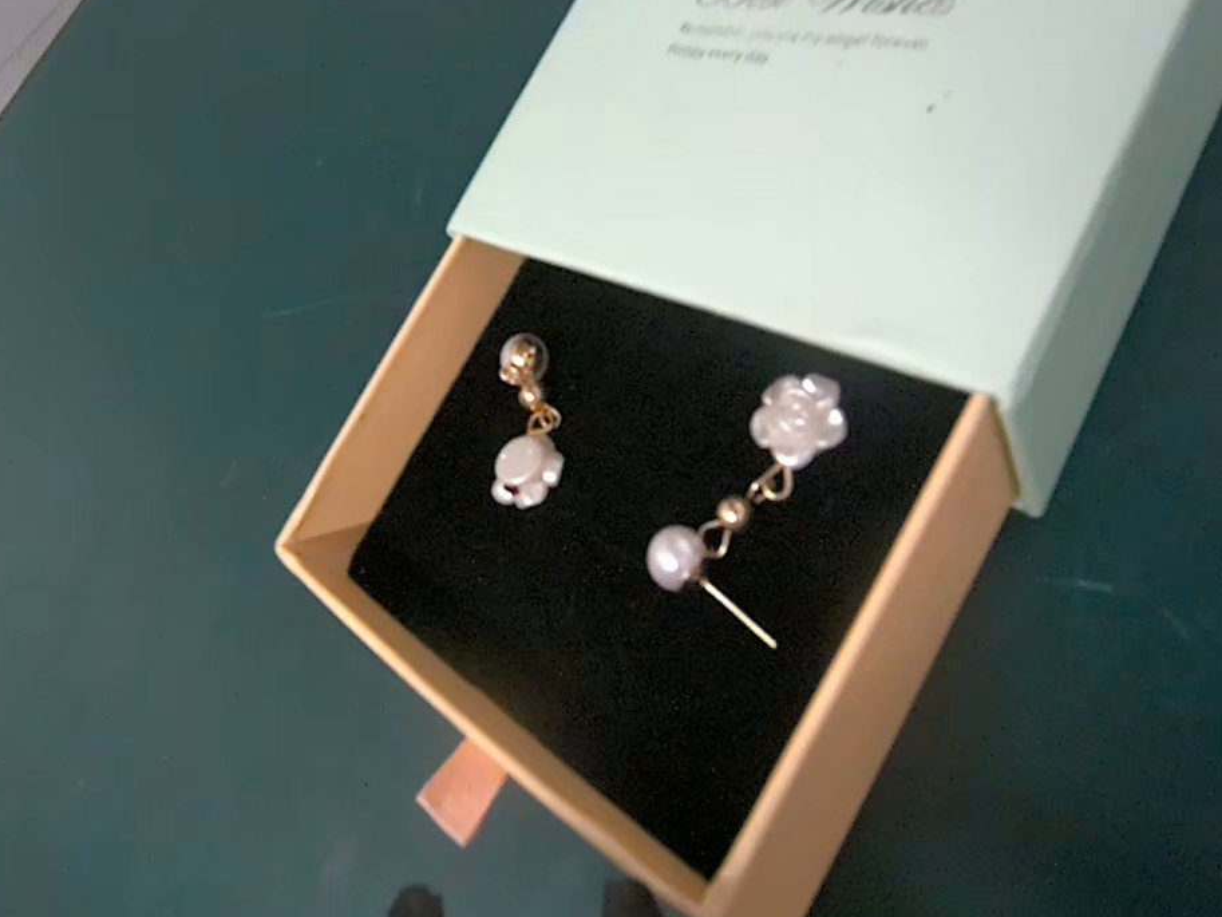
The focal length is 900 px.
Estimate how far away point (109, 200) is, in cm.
31.7
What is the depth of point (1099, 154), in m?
0.101
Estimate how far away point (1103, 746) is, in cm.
11.1
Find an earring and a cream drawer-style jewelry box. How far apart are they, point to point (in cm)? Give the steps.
Earring: at (525, 465), depth ≈ 14.4 cm
Cream drawer-style jewelry box: at (865, 114), depth ≈ 11.9 cm
Gap across the image ≈ 6.2 cm
Depth gap = 14.4 - 11.9 = 2.5 cm
Total distance = √(gap across the image² + depth gap²) = √(6.2² + 2.5²) = 6.7 cm
